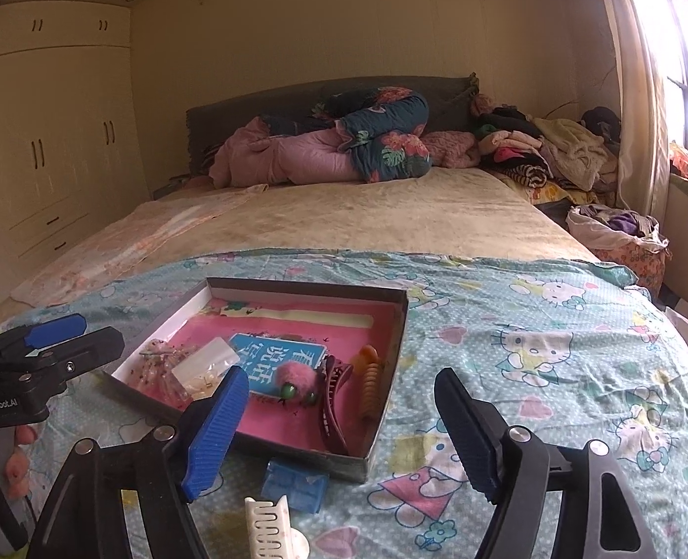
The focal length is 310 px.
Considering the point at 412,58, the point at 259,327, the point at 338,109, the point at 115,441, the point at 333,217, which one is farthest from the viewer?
the point at 412,58

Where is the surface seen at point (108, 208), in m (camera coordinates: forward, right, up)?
(1.990, -2.019, 0.645)

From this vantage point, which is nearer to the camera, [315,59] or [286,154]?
[286,154]

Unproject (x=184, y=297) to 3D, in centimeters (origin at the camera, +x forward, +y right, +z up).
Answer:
(39.4, -22.9, -2.4)

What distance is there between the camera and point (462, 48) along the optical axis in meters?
1.619

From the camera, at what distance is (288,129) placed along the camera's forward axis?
1752 mm

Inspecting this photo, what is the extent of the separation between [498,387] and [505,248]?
1.283 ft

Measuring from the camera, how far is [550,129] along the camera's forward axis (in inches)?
52.95

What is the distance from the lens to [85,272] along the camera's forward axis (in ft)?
2.082

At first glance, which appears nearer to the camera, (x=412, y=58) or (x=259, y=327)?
(x=259, y=327)

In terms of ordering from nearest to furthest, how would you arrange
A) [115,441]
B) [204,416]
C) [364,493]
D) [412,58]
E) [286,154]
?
[204,416] → [364,493] → [115,441] → [286,154] → [412,58]

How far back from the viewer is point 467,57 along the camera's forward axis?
164.9 cm

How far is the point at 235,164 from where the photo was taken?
1.429m

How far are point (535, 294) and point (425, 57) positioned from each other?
213.1 cm

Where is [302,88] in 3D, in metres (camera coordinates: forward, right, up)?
(1.854, -0.289, 1.370)

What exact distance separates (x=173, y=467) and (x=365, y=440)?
186 mm

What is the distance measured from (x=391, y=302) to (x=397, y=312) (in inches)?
0.55

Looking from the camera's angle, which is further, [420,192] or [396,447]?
[420,192]

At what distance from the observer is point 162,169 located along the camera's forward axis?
2.365 meters

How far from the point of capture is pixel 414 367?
0.293 metres

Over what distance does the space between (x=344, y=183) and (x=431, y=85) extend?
1.224 m

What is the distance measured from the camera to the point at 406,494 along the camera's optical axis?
17.4 centimetres

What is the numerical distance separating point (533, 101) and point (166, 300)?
254.5 cm
